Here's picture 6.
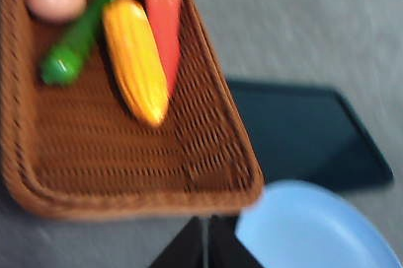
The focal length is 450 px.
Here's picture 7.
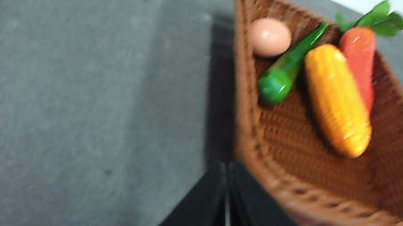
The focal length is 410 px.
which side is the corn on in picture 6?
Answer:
Left
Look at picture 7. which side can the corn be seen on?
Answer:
Right
